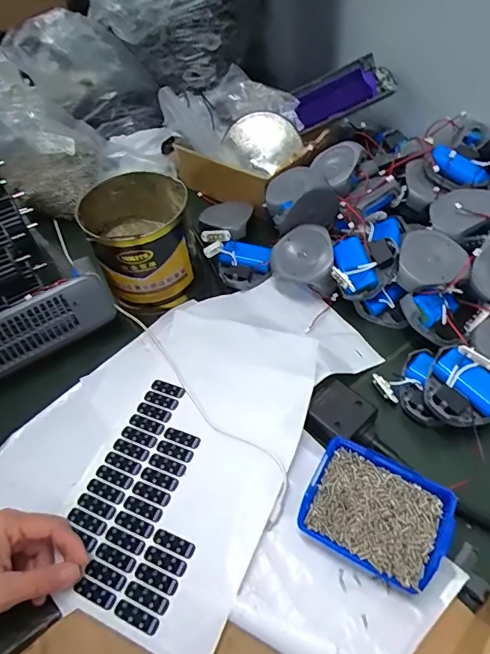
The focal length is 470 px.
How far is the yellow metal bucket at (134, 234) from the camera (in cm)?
54.3
